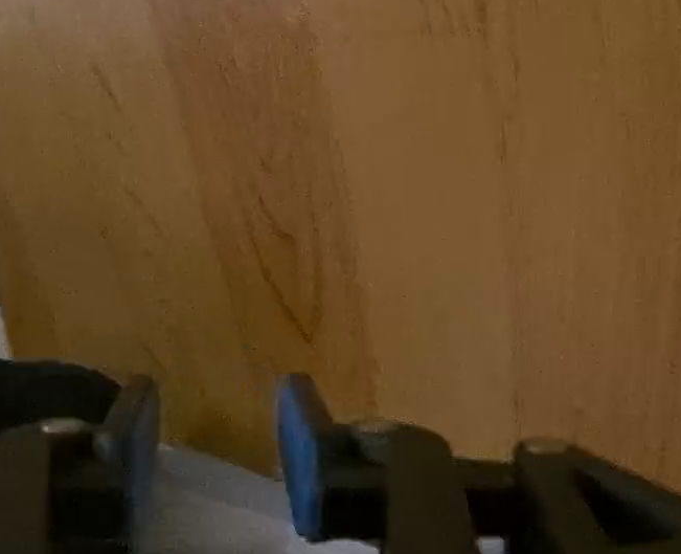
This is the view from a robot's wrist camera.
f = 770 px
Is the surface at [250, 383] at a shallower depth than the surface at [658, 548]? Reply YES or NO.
NO
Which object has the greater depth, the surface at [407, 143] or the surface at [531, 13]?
the surface at [407, 143]
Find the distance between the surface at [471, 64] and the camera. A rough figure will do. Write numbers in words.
three hundred thirty-seven millimetres
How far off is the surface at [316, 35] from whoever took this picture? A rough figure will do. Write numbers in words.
three hundred sixty-two millimetres
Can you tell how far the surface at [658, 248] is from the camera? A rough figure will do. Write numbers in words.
three hundred forty-one millimetres
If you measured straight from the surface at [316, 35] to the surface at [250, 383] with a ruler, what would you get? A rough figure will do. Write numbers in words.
two hundred forty-eight millimetres
